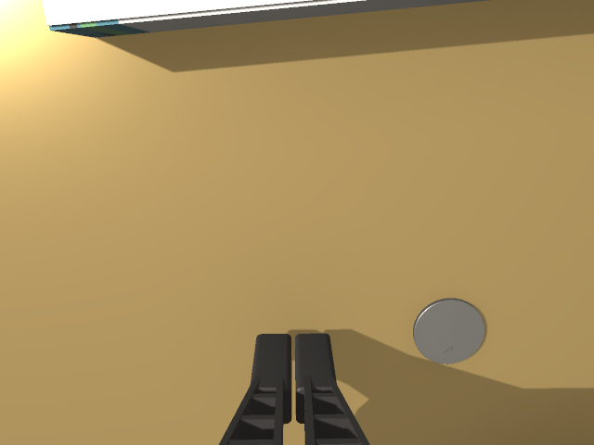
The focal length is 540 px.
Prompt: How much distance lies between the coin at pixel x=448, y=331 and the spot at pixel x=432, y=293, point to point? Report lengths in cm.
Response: 1.4 cm

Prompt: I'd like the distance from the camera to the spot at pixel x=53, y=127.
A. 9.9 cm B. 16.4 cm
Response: B. 16.4 cm

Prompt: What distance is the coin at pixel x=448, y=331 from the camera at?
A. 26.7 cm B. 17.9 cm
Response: B. 17.9 cm

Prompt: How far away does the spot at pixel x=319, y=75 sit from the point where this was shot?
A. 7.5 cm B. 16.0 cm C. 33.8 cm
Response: B. 16.0 cm

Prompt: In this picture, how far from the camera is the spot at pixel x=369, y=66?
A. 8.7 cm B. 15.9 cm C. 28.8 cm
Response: B. 15.9 cm

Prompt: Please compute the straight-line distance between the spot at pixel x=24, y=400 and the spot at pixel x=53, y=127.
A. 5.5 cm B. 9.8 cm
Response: B. 9.8 cm

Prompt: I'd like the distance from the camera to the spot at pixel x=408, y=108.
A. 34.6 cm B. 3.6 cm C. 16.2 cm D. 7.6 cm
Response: C. 16.2 cm

